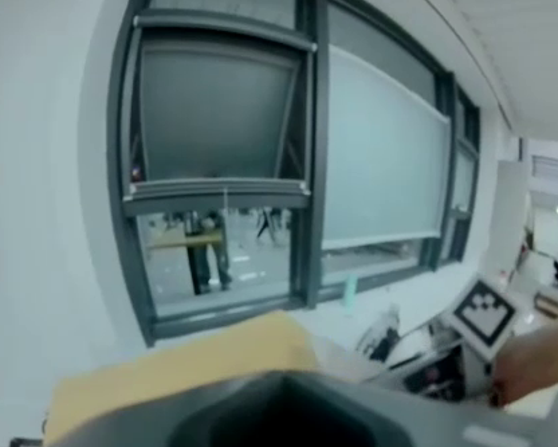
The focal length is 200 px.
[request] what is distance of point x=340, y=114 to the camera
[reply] 3.6 feet
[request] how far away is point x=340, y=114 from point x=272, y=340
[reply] 3.9 feet
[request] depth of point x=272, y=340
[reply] 1.4 feet
